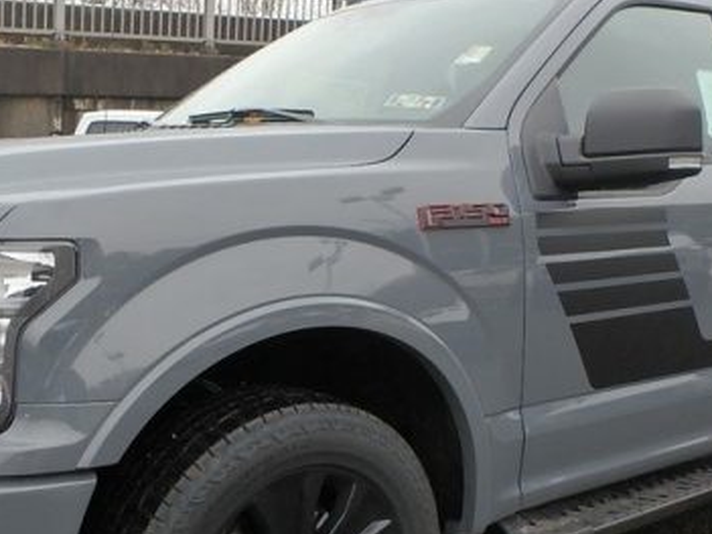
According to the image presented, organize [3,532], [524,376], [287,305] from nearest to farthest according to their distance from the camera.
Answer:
[3,532] < [287,305] < [524,376]

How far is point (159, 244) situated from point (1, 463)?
52 centimetres

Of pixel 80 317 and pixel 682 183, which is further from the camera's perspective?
pixel 682 183

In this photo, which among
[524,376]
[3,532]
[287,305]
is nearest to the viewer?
[3,532]

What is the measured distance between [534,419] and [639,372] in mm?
461

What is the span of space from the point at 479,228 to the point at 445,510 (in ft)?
2.46

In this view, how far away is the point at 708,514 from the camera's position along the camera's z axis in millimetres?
4352

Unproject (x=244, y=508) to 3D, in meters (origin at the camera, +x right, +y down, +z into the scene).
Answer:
(-0.23, 0.51, 2.19)

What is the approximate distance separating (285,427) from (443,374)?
0.47 m

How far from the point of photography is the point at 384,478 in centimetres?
239

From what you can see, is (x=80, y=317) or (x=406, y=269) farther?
(x=406, y=269)

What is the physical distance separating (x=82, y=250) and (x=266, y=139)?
635 mm

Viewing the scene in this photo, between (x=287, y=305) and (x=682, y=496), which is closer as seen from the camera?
(x=287, y=305)

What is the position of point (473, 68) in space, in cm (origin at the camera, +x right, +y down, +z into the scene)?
(33, -56, 300)

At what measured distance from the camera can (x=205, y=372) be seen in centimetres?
228

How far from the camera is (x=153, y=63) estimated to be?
54.4 feet

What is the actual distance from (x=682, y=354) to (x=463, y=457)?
3.00 feet

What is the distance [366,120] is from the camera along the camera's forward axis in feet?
9.61

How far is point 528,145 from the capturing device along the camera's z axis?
2.78m

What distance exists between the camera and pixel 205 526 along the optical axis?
2102 mm

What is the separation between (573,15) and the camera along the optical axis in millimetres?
3107

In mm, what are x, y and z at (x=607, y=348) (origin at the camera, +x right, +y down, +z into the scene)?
(699, 226, 2922)

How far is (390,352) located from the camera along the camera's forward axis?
8.34 ft
